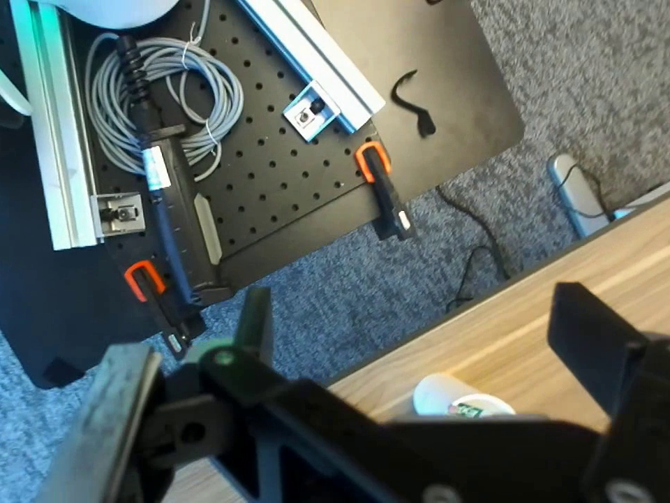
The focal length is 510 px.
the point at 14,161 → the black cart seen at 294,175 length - 0.282 meters
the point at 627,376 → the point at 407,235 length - 0.400 meters
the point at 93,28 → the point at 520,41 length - 1.187 meters
